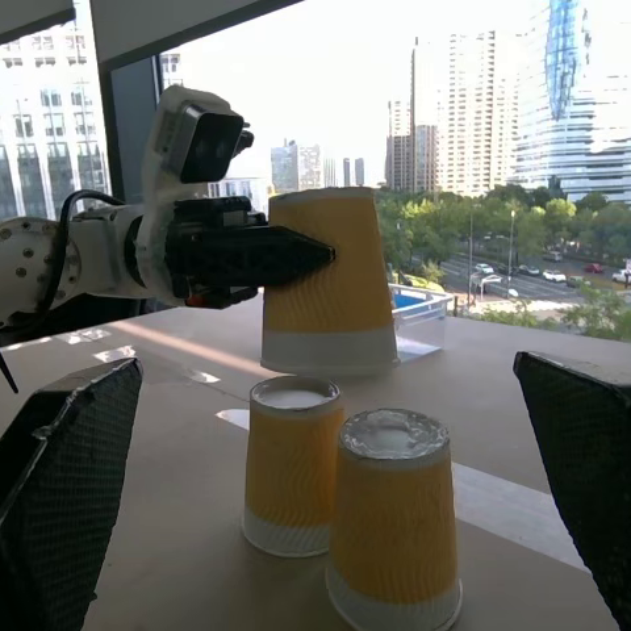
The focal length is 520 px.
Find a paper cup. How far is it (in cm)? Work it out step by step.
Position in the image: (393, 579)
Edge pixels: (333, 520), (454, 520)
Span in the image = 454 - 333 = 121 px
Actual span ≈ 5.6 cm
Depth = focal length × actual span / span in the image = 520 × 5.6 / 121 = 24.1 cm
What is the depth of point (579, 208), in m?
0.88
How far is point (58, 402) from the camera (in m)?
0.07
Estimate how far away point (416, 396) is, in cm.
48.2
